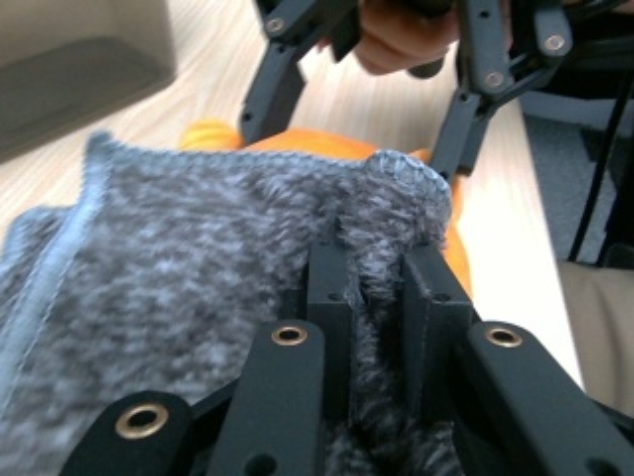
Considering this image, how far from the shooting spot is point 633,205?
416 mm

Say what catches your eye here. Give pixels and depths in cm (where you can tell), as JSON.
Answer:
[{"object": "cloth", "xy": [187, 258], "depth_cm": 9.7}, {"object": "toy", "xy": [308, 143]}]

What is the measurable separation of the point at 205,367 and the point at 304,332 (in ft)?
0.10

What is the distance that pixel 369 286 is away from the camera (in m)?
0.09

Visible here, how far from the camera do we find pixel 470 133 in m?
0.14

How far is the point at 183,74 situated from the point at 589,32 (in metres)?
0.29

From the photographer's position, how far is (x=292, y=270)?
3.83 inches

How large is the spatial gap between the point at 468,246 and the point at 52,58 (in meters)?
0.28

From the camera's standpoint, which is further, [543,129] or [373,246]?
[543,129]

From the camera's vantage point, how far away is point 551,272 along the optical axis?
209mm

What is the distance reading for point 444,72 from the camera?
335mm

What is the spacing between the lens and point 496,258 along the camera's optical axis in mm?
215

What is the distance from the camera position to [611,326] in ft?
0.94

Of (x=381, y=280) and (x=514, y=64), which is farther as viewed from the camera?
(x=514, y=64)

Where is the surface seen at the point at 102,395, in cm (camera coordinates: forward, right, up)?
(8.3, -4.1, -3.0)

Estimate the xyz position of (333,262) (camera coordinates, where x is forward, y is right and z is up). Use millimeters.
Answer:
(88, 4, -5)

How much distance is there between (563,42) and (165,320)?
0.470 ft

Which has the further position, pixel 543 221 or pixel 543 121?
pixel 543 121
